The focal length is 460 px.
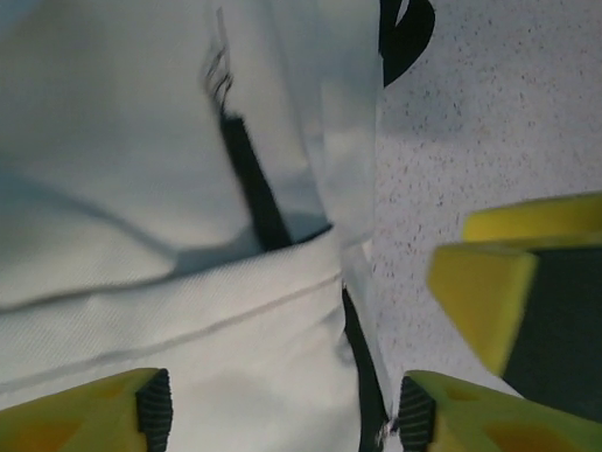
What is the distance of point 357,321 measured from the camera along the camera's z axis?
0.215 metres

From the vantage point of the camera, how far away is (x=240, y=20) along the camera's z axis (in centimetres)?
15.1

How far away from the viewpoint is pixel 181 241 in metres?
0.143

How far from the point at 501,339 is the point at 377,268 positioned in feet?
0.596

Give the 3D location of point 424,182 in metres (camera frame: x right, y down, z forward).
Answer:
(0.086, -0.030, 0.324)

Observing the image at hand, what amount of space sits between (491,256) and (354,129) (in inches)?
4.52

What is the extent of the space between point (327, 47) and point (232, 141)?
0.253ft

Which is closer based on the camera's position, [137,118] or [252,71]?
[137,118]

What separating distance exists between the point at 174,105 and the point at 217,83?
1.8 centimetres

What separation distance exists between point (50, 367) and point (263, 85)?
0.369 feet

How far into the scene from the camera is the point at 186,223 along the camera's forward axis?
0.473ft

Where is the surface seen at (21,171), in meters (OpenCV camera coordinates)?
(-0.074, -0.015, 0.115)

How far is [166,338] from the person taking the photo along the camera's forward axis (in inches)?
5.43

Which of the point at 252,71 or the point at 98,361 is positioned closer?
the point at 98,361

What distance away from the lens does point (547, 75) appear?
0.408 meters

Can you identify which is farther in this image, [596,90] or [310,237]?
[596,90]

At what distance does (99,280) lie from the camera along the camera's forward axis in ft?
0.433

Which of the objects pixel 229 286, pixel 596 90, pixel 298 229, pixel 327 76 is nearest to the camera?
pixel 229 286

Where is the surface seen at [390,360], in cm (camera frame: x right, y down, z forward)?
(6.1, 9.2, 31.5)

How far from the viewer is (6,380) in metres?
0.114

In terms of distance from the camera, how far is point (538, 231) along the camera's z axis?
0.202 m

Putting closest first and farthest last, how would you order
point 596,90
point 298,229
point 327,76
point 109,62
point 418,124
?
point 109,62
point 298,229
point 327,76
point 418,124
point 596,90

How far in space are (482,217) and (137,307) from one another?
0.156 meters
